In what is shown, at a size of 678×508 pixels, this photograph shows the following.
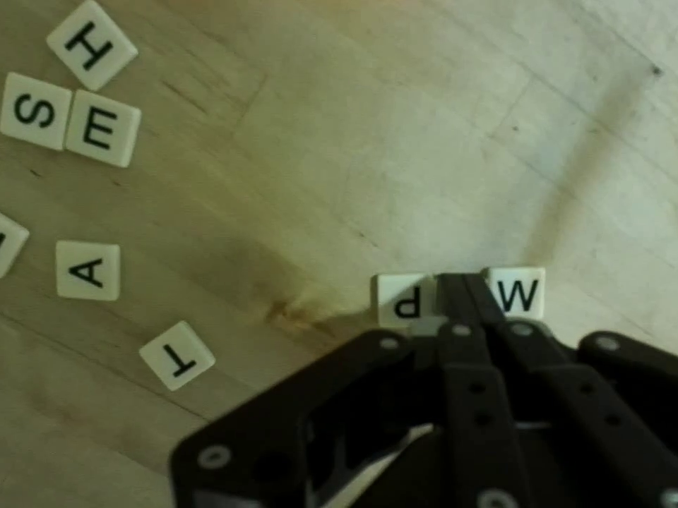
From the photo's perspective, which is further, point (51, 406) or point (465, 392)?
point (51, 406)

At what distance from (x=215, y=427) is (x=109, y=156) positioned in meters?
0.104

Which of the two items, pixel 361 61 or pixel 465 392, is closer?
pixel 465 392

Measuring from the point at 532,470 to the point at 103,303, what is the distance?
0.147 metres

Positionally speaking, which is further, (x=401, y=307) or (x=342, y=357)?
(x=401, y=307)

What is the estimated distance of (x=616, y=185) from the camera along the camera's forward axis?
0.547 feet

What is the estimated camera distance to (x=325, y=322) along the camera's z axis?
7.03 inches

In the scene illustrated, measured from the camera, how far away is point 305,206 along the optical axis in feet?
0.557

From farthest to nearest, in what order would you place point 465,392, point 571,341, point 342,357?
point 571,341 > point 342,357 > point 465,392

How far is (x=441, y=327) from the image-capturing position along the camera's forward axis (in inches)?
5.05

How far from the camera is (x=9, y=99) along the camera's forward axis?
0.159 meters

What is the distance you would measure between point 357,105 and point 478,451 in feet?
0.380

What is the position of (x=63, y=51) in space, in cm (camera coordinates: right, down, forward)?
(-8.0, -5.9, 15.6)

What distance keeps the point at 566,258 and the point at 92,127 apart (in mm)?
157

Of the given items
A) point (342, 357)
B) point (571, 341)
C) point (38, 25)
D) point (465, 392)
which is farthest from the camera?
point (571, 341)

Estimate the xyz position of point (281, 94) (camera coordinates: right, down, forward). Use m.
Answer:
(-0.018, -0.050, 0.162)

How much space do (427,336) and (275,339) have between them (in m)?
0.065

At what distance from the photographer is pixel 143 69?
161 millimetres

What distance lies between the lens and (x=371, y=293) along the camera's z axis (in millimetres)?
176

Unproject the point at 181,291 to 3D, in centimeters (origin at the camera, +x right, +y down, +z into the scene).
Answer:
(-5.3, 1.2, 17.6)

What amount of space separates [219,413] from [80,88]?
0.115 meters

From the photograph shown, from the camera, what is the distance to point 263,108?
0.163 metres

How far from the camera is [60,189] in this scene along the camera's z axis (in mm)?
169
